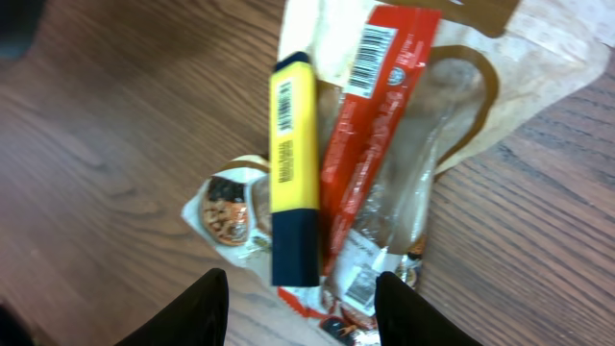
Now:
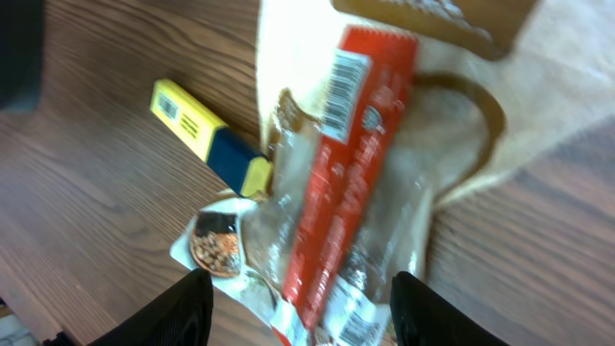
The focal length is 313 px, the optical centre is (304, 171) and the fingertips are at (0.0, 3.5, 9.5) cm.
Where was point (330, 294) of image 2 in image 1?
[341, 250]
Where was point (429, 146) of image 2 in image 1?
[437, 109]
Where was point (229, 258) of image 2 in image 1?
[234, 227]
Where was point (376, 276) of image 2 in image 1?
[389, 224]
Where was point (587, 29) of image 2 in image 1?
[555, 24]
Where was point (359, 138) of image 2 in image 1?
[385, 94]
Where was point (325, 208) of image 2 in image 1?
[348, 157]
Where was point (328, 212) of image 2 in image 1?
[351, 161]
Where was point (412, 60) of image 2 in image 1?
[433, 31]
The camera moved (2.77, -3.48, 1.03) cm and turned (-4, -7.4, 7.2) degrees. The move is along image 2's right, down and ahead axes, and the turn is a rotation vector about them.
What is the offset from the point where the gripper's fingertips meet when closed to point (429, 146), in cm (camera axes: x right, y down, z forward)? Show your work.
Same point in image 1: (437, 109)
Lens distortion: small
With the camera's turn undone = (437, 109) rotated by (4, 7.4, -7.2) degrees = (480, 61)
Parallax in y = 61 - 146 = -85 px
Pixels from centre = 61 - 171 = -110 px
Depth = (focal length · move down - pixels from centre · move ahead) / parallax = (313 · (-3.48) - (-110) · 1.03) / (-85) = (-1089.24 - (-113.3)) / (-85) = -975.94 / (-85) = 11.5 cm
Right of the camera = (x - centre x) · depth / focal length = (429 - 304) · 11.5 / 313 = 4.6 cm
Down from the camera = (y - centre y) · depth / focal length = (146 - 171) · 11.5 / 313 = -0.9 cm
Offset = (right, down, depth) - fingertips = (4.6, -0.9, 11.5) - (0.0, 3.5, 9.5) = (4.6, -4.4, 2.0) cm
Between the fingers? no
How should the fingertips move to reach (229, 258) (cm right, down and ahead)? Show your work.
Same point in image 1: (234, 227)
Lens distortion: small
With the camera's turn undone = (234, 227) rotated by (4, 7.4, -7.2) degrees = (282, 209)
Parallax in x = 282 - 229 = 53 px
Pixels from centre = 282 - 304 = -22 px
Depth = (focal length · move right - pixels from centre · move ahead) / parallax = (313 · 2.77 - (-22) · 1.03) / 53 = (867.01 - (-22.66)) / 53 = 889.67 / 53 = 16.8 cm
Right of the camera = (x - centre x) · depth / focal length = (229 - 304) · 16.8 / 313 = -4.0 cm
Down from the camera = (y - centre y) · depth / focal length = (258 - 171) · 16.8 / 313 = 4.7 cm
Offset = (right, down, depth) - fingertips = (-4.0, 4.7, 16.8) - (0.0, 3.5, 9.5) = (-4.0, 1.2, 7.3) cm
Between the fingers? no
